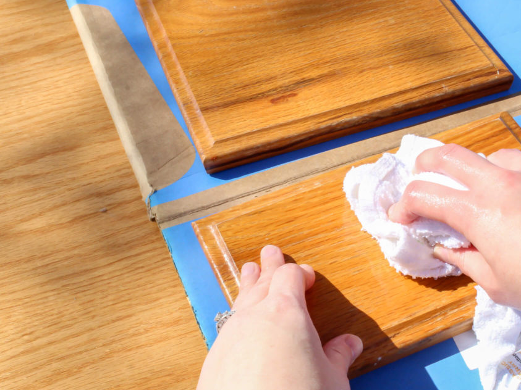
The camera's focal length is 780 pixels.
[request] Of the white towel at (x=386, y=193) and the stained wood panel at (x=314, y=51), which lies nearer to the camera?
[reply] white towel
